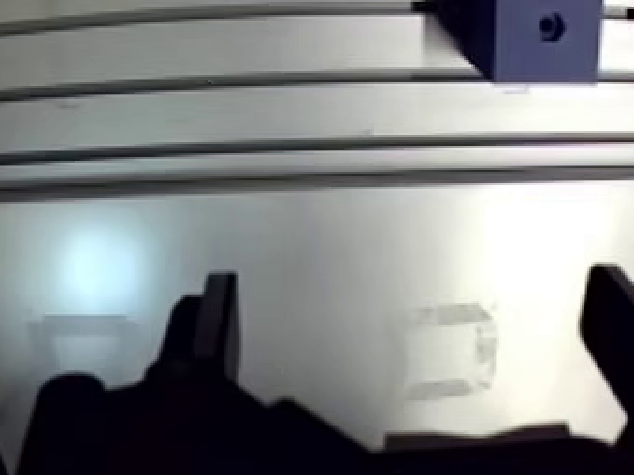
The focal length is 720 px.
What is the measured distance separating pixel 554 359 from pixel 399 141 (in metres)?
0.25

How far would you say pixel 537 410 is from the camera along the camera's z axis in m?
0.64

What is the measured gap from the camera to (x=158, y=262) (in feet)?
1.77

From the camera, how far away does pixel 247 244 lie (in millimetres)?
538

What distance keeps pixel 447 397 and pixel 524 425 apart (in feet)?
0.30

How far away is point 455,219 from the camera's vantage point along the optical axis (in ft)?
1.78

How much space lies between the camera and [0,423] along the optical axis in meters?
0.61

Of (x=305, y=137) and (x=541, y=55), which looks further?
(x=305, y=137)

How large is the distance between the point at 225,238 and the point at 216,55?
0.14 metres

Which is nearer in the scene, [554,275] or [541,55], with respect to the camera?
[541,55]

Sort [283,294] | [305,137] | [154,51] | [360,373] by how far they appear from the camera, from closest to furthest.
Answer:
1. [154,51]
2. [305,137]
3. [283,294]
4. [360,373]

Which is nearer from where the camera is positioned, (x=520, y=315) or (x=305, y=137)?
(x=305, y=137)

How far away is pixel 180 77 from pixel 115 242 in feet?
0.44

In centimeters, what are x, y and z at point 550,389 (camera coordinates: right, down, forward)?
(21.5, 14.1, 62.7)

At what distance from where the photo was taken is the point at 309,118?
0.51 m

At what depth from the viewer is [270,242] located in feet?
1.77

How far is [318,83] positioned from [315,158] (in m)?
0.06

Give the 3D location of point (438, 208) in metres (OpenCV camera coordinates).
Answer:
(0.091, -0.021, 0.536)

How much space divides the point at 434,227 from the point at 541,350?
16.5cm

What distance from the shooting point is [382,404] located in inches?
24.38

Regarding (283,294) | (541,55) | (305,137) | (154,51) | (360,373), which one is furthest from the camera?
(360,373)

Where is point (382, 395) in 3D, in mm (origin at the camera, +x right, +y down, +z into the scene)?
(57, 137, 613)

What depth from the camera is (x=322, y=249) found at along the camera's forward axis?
21.47 inches
